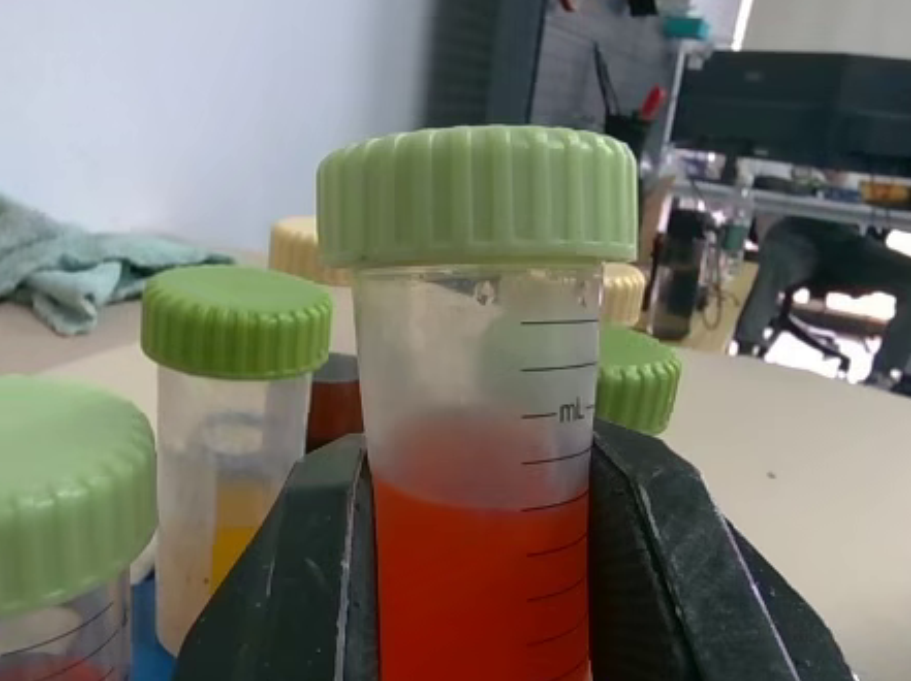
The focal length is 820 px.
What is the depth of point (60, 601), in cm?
8.1
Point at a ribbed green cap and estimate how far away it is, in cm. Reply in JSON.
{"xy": [474, 192], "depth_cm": 7.4}
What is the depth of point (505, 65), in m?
1.00
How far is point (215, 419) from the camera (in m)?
0.15
